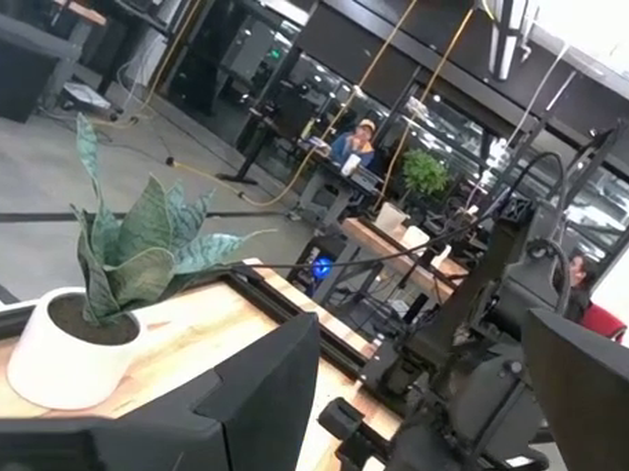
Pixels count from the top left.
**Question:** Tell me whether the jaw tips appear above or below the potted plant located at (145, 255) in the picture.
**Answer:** below

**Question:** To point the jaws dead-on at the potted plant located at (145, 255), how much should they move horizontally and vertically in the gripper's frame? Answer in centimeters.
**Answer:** left by 19.5 centimetres and down by 6.7 centimetres

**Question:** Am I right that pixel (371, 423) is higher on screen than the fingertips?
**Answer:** no

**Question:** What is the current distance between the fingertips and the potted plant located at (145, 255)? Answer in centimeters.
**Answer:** 31.1 centimetres

